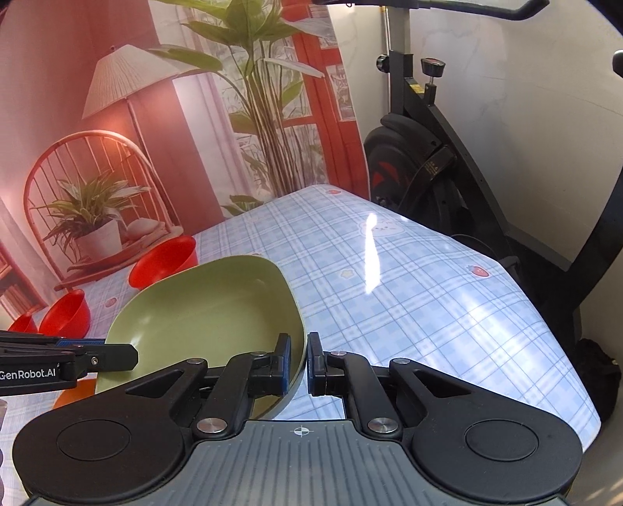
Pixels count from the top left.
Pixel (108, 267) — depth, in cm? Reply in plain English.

From the viewpoint of this photo, pixel (108, 267) is 69.0 cm away.

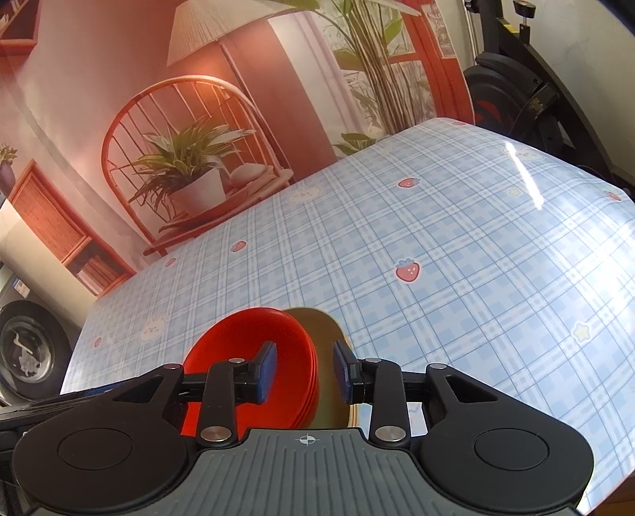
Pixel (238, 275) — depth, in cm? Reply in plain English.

From the viewpoint of this photo, pixel (238, 275) is 41.8 cm away.

